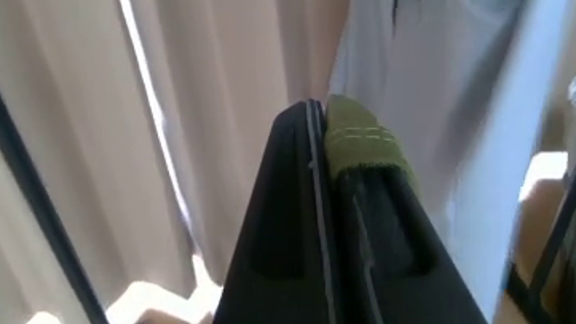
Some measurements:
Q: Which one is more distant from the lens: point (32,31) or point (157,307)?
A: point (157,307)
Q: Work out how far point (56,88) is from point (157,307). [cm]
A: 54.9
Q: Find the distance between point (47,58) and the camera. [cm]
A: 72.9
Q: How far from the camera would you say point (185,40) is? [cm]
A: 74.0
